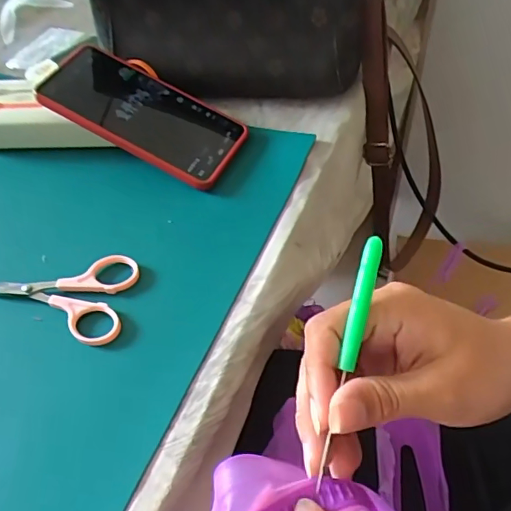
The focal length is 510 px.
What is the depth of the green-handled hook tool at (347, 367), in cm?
23.2
